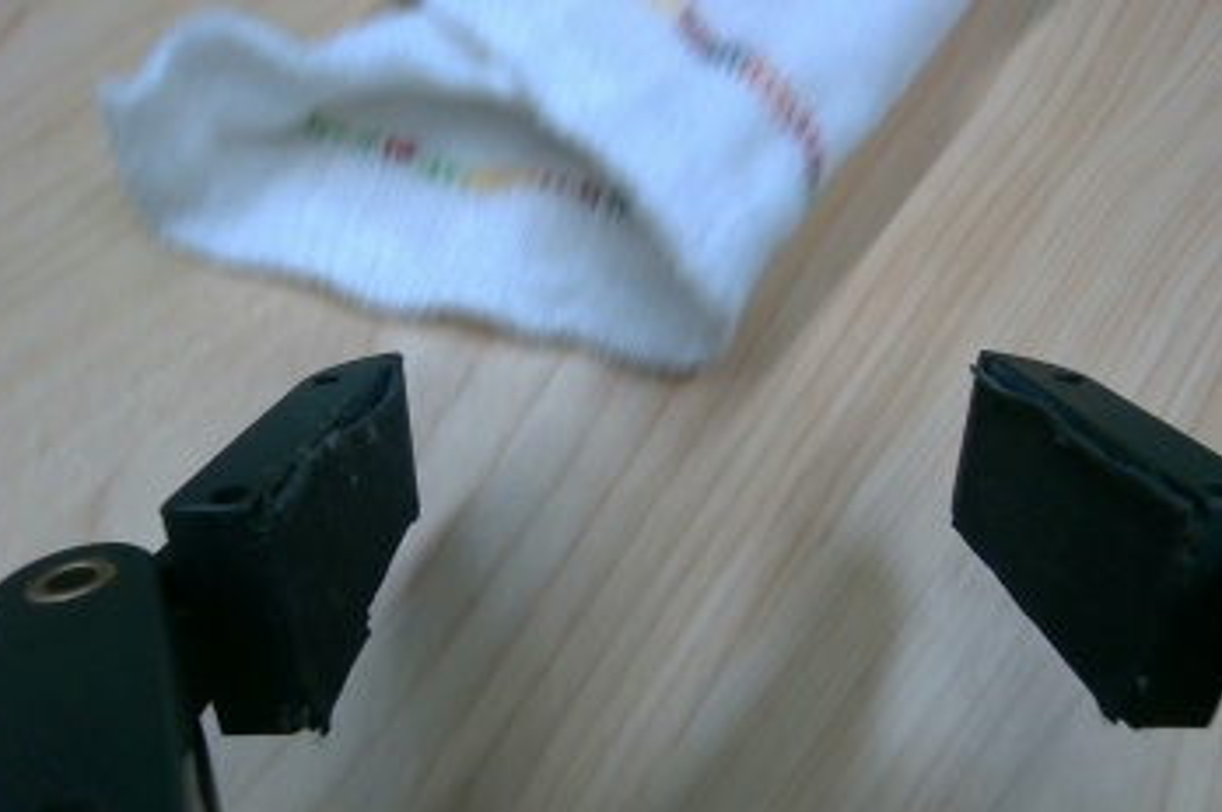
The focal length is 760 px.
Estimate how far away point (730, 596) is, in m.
0.109
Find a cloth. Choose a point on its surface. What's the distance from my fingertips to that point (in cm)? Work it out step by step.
Where the fingertips would meet: pixel (671, 387), depth ≈ 10.8 cm
Cloth: pixel (530, 166), depth ≈ 13.8 cm
Ahead = object depth - fingertip depth = 13.8 - 10.8 = 3.0 cm
Right of the fingertips ≈ -2.4 cm
Down from the fingertips ≈ -4.2 cm
Straight-line distance = √(ahead² + right² + down²) = √(3.0² + (-2.4)² + (-4.2)²) = 5.7 cm
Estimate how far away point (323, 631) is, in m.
0.072
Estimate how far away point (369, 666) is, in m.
0.102
